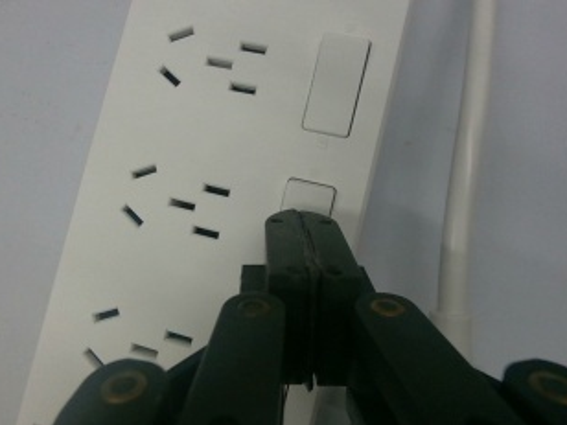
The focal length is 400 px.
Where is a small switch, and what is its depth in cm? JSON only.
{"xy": [343, 54], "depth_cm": 11.6}
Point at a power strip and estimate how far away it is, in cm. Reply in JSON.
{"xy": [242, 120], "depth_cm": 11.9}
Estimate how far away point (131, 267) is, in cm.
11.8
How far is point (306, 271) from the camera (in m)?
0.077
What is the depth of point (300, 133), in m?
0.116
